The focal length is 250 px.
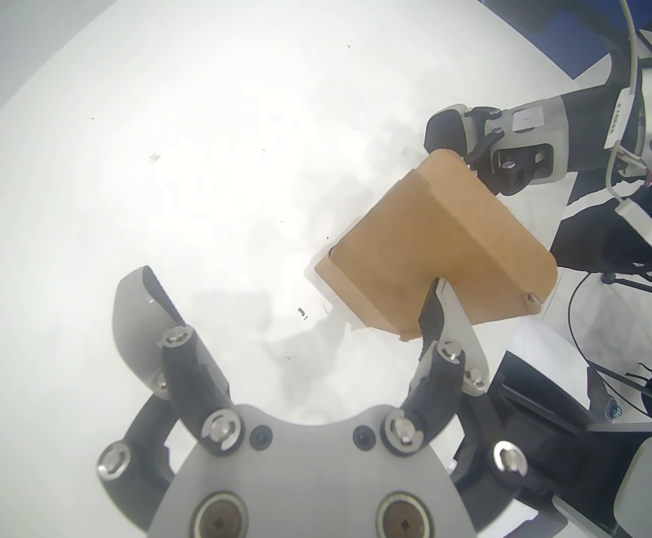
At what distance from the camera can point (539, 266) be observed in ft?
0.366

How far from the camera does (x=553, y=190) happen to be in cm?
29.4

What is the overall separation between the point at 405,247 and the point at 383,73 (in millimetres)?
275

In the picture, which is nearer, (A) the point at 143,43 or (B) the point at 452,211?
(B) the point at 452,211

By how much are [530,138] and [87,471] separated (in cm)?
44.3

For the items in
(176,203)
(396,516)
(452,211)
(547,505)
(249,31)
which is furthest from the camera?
(547,505)

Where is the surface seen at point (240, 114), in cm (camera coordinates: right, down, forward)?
(-8.1, -16.3, 25.2)

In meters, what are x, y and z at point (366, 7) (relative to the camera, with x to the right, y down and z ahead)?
(0.064, -0.336, 0.290)

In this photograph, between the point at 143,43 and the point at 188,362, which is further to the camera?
the point at 143,43

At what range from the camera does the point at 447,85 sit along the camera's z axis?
28.9 cm

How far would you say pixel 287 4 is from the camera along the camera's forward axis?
0.275 metres

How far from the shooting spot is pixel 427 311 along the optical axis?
10.8 cm

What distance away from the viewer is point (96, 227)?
22.2cm

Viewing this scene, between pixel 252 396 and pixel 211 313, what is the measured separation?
86 millimetres

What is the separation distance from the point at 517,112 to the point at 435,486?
9.84 inches

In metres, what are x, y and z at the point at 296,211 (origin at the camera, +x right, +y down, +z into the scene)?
(-0.020, -0.058, 0.247)

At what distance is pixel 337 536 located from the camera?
0.142 feet

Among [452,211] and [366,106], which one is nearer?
[452,211]

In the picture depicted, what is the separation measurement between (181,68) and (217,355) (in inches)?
11.94

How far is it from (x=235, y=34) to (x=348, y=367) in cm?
38.4

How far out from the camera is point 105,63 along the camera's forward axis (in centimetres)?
23.8

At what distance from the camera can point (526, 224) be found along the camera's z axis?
0.921ft

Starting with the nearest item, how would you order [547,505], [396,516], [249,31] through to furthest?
[396,516] < [249,31] < [547,505]
